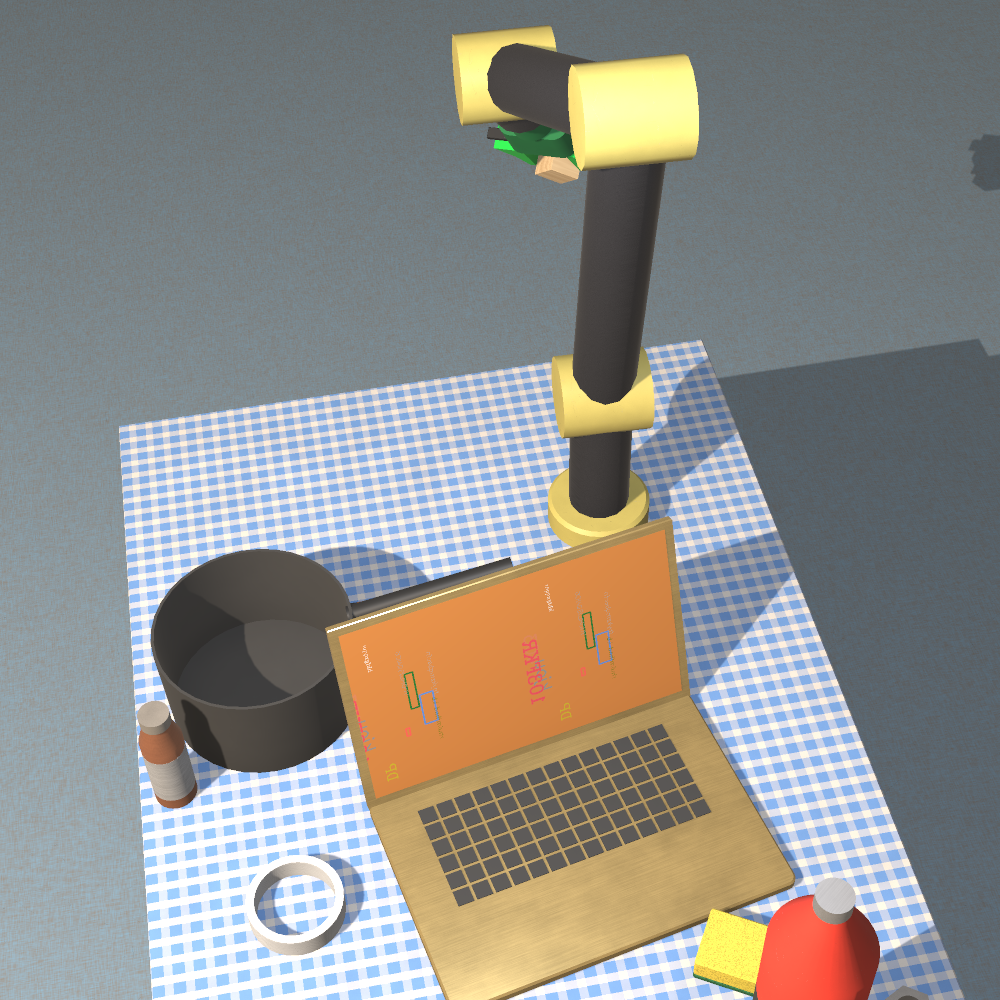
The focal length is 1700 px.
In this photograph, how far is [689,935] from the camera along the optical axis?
61.98 inches

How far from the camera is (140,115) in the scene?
3.569m

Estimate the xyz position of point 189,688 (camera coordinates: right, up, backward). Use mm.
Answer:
(-324, -196, -1769)

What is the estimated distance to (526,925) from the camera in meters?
1.572

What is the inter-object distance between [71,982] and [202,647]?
71.9cm

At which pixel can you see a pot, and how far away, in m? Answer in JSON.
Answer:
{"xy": [262, 655], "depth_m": 1.795}

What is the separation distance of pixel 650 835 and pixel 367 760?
0.924ft

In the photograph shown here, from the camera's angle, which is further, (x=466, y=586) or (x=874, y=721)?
(x=874, y=721)

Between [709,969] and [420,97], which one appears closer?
[709,969]

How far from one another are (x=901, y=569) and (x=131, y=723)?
1225 millimetres

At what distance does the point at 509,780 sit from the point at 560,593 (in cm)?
20.0

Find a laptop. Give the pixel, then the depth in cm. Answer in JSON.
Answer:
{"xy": [548, 766], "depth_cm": 168.5}

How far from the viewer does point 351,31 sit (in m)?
3.762

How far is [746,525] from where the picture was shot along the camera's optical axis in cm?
190.7

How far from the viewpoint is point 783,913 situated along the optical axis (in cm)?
131.4

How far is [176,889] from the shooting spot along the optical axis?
1.617 m

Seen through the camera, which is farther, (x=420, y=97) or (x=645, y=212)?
(x=420, y=97)

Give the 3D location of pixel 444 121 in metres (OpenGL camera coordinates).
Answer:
(-0.116, 0.788, -3.532)

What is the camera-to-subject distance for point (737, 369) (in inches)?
118.93
